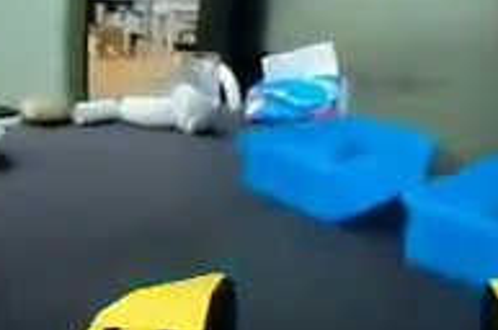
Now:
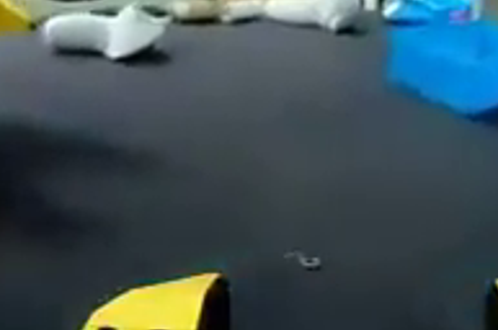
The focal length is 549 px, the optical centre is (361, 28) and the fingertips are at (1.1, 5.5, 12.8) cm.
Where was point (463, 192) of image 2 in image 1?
[321, 318]
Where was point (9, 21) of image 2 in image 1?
out of view
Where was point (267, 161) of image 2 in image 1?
[100, 286]
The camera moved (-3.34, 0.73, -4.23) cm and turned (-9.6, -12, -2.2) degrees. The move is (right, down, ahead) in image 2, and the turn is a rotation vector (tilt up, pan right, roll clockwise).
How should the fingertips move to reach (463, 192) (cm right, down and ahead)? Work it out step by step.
In image 1: (321, 318)
Lens distortion: too large to triangulate
Estimated depth ~ 34.7 cm
Right of the camera ~ 6.7 cm
Down from the camera ~ 10.9 cm
Offset = (right, down, depth) - fingertips = (6.7, 10.9, 34.7) - (1.1, 5.5, 12.8) = (5.6, 5.4, 21.9) cm
Between the fingers? no
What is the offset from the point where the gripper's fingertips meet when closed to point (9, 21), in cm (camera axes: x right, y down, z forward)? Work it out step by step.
In image 1: out of view, so can't triangulate
Estimated depth ~ 26.2 cm
Right of the camera ~ -19.8 cm
Down from the camera ~ -0.4 cm
Offset = (right, down, depth) - fingertips = (-19.8, -0.4, 26.2) - (1.1, 5.5, 12.8) = (-20.9, -5.9, 13.4) cm
Between the fingers? no
